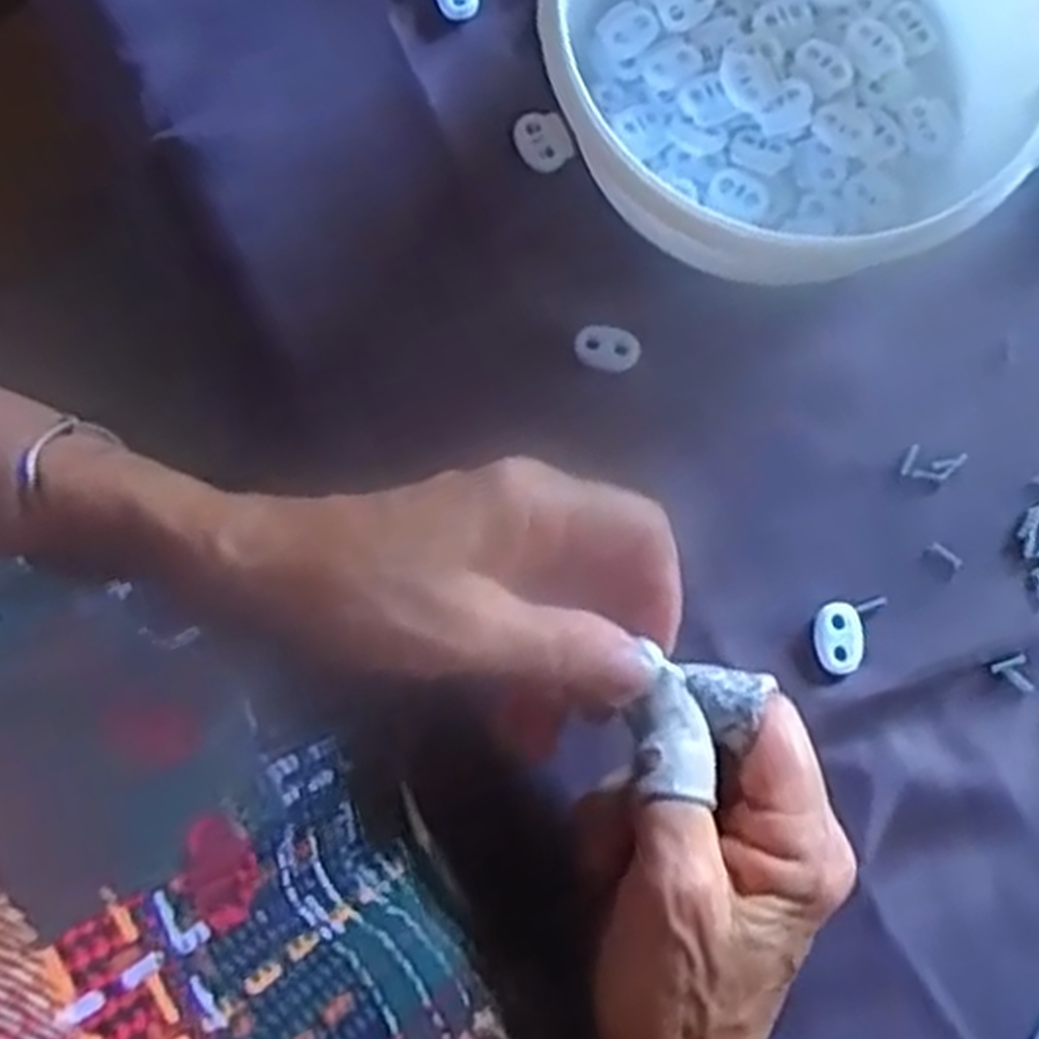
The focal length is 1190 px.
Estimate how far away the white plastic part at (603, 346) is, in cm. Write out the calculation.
Edge pixels: (573, 349), (641, 349)
True size ≈ 2.4 cm
Apparent size = 641 − 573 = 68 px
Depth = focal length × true size / apparent size = 1190 × 2.4 / 68 = 42.0 cm
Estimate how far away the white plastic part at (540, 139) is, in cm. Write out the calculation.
Edge pixels: (513, 142), (573, 142)
True size ≈ 2.2 cm
Apparent size = 573 − 513 = 60 px
Depth = focal length × true size / apparent size = 1190 × 2.2 / 60 = 43.6 cm
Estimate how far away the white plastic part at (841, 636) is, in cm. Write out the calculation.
Edge pixels: (837, 601), (837, 679)
True size ≈ 2.6 cm
Apparent size = 679 − 601 = 78 px
Depth = focal length × true size / apparent size = 1190 × 2.6 / 78 = 39.7 cm
